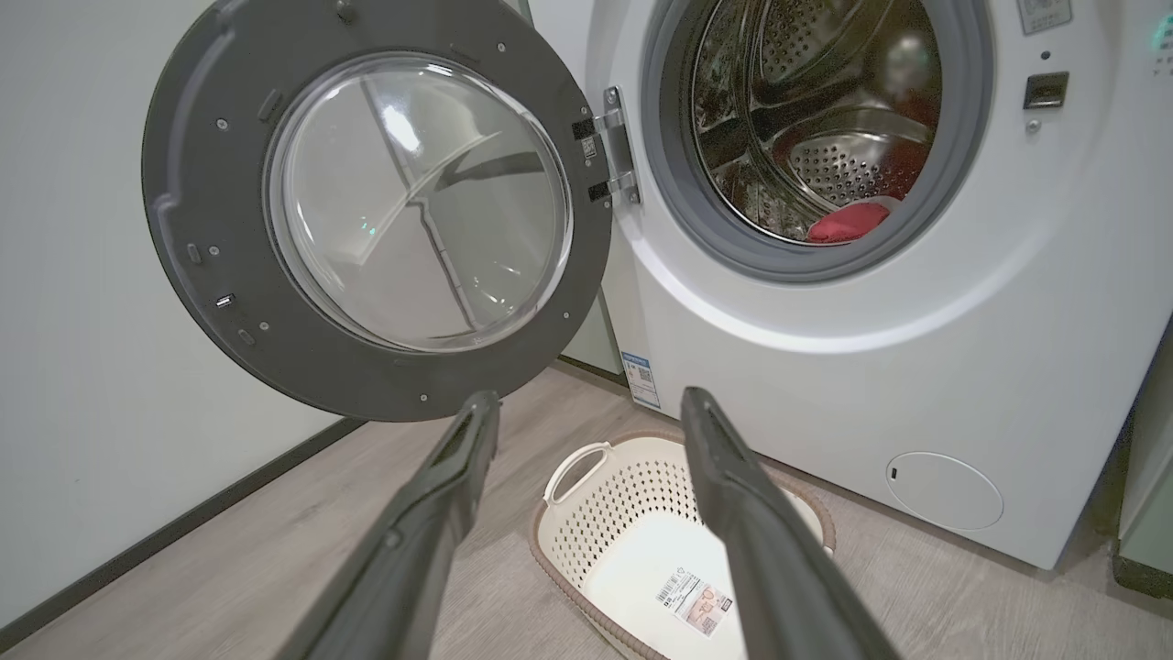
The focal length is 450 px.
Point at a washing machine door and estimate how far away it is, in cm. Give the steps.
Location: (375, 211)
Edge pixels: (146, 210), (609, 210)
Span in pixels = 609 - 146 = 463 px
True span: about 46.7 cm
Distance = focal length * true span / span in pixels = 450 * 46.7 / 463 = 45.4 cm
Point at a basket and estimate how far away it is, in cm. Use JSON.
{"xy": [641, 542], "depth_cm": 62.8}
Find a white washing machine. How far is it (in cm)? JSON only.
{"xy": [916, 367], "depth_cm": 44.2}
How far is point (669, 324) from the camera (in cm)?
68.5
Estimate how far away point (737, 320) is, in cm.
59.8
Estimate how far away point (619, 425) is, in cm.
87.0
